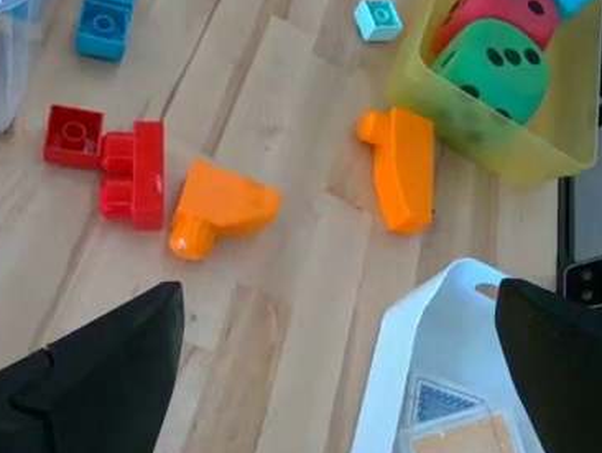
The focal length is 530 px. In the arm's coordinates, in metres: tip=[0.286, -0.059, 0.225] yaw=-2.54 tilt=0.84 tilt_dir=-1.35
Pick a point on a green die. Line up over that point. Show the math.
Green die: pixel (490, 61)
Where the gripper would land: (158, 391)
Gap right in the picture ~ 0.225 m
Gap up in the picture ~ 0.252 m
Picture right, in the arm's axes = (cos(yaw), sin(yaw)) = (cos(-2.54), sin(-2.54)) = (-0.824, -0.566)
Picture up, in the arm's axes = (-sin(yaw), cos(yaw)) = (0.566, -0.824)
Move = gap right * picture right + gap up * picture up = 0.225 * (-0.824, -0.566) + 0.252 * (0.566, -0.824) = (-0.043, -0.335) m
New position = tip + move = (0.286, -0.059) + (-0.043, -0.335) = (0.243, -0.394) m
Distance to move = sqrt((-0.043)**2 + (-0.335)**2) = 0.338 m
Lined up before moving (within 0.02 m)? 0.338 >= 0.02, so no
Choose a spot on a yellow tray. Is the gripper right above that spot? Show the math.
Yellow tray: pixel (538, 152)
Where the gripper would land: (158, 391)
Gap right in the picture ~ 0.285 m
Gap up in the picture ~ 0.194 m
Picture right, in the arm's axes = (cos(yaw), sin(yaw)) = (cos(-2.54), sin(-2.54)) = (-0.824, -0.566)
Picture up, in the arm's axes = (-sin(yaw), cos(yaw)) = (0.566, -0.824)
Move = gap right * picture right + gap up * picture up = 0.285 * (-0.824, -0.566) + 0.194 * (0.566, -0.824) = (-0.125, -0.321) m
New position = tip + move = (0.286, -0.059) + (-0.125, -0.321) = (0.161, -0.380) m
Distance to move = sqrt((-0.125)**2 + (-0.321)**2) = 0.344 m
Lined up (within 0.02 m)? 0.344 >= 0.02, so no
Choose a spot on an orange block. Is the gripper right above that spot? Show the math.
Orange block: pixel (227, 205)
Where the gripper would land: (158, 391)
Gap right in the picture ~ 0.028 m
Gap up in the picture ~ 0.112 m
Picture right, in the arm's axes = (cos(yaw), sin(yaw)) = (cos(-2.54), sin(-2.54)) = (-0.824, -0.566)
Picture up, in the arm's axes = (-sin(yaw), cos(yaw)) = (0.566, -0.824)
Move = gap right * picture right + gap up * picture up = 0.028 * (-0.824, -0.566) + 0.112 * (0.566, -0.824) = (0.040, -0.108) m
New position = tip + move = (0.286, -0.059) + (0.040, -0.108) = (0.326, -0.167) m
Distance to move = sqrt(0.040**2 + (-0.108)**2) = 0.115 m
Lined up (within 0.02 m)? 0.115 >= 0.02, so no
